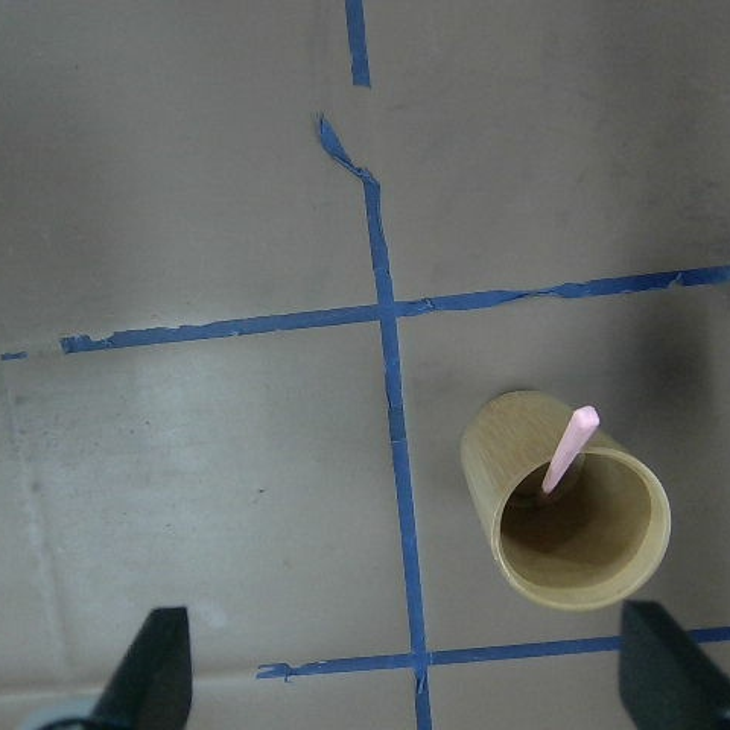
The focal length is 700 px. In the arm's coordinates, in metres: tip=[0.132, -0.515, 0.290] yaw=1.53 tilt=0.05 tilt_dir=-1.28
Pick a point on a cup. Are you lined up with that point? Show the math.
Cup: at (577, 546)
Where the gripper would land: (389, 406)
Gap right in the image: about 0.100 m
Gap up in the image: about -0.067 m
Image right, in the arm's axes = (cos(yaw), sin(yaw)) = (cos(1.53), sin(1.53)) = (0.041, 0.999)
Image up, in the arm's axes = (-sin(yaw), cos(yaw)) = (-0.999, 0.041)
Move = gap right * image right + gap up * image up = 0.100 * (0.041, 0.999) + (-0.067) * (-0.999, 0.041) = (0.071, 0.097) m
Target = tip + move = (0.132, -0.515) + (0.071, 0.097) = (0.203, -0.418) m
Distance to move = sqrt(0.071^2 + 0.097^2) = 0.120 m
Lined up (within 0.02 m)? 0.120 >= 0.02, so no
